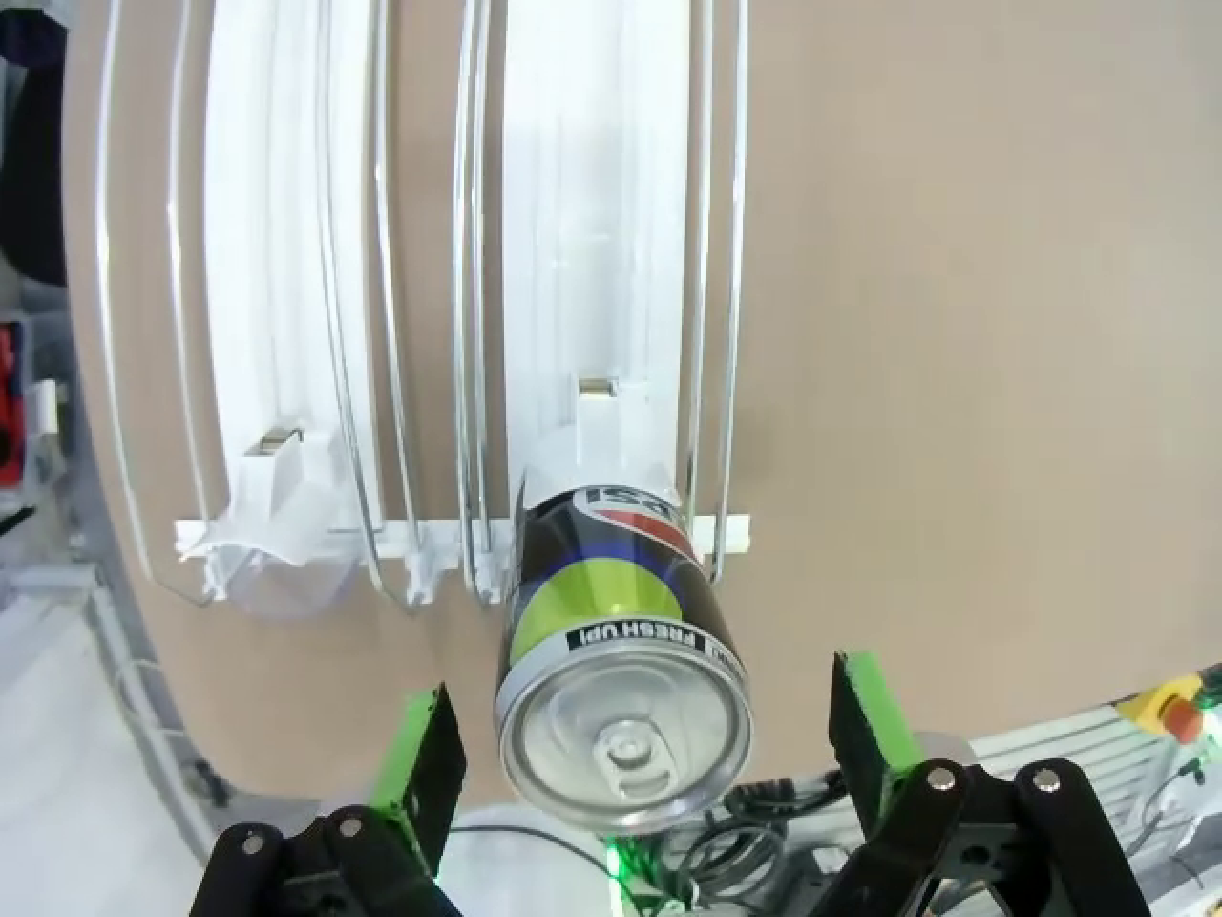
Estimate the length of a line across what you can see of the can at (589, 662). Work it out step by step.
True span ≈ 4.9 cm
Edges: (501, 675), (731, 643)
Apparent span = √((731 - 501)² + (675 - 643)²) = 232 px
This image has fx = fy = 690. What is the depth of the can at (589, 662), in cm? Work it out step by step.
Depth = focal length × true span / apparent span = 690 × 4.9 / 232 = 14.6 cm
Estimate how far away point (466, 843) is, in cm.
46.6
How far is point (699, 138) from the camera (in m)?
0.23
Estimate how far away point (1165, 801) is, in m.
0.59
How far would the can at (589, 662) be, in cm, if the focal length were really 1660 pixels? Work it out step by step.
Depth = focal length × true span / apparent span = 1660 × 4.9 / 232 = 35.1 cm
